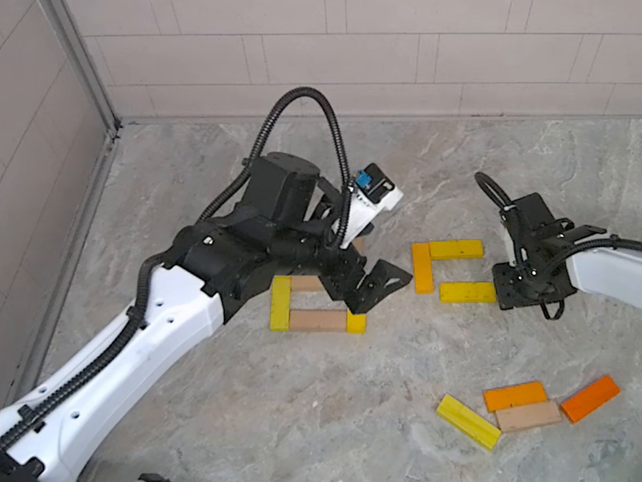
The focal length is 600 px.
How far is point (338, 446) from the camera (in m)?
0.83
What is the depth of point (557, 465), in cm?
81.6
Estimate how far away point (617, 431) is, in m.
0.84
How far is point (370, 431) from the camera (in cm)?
83.9
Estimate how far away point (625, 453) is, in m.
0.83
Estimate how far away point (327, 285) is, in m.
0.67
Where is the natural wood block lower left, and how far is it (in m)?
(303, 320), 0.943 m
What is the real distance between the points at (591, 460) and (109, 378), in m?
0.67
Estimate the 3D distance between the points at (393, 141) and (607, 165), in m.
0.42
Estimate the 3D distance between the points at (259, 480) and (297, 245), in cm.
38.9
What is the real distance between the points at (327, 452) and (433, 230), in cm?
40.2
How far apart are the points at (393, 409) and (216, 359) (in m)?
0.28
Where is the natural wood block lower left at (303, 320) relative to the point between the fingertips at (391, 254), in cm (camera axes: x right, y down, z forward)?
-13.2, 13.3, 20.4
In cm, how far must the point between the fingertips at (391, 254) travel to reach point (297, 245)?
15.6
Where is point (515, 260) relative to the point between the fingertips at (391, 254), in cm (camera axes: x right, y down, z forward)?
15.9, 1.2, 2.6
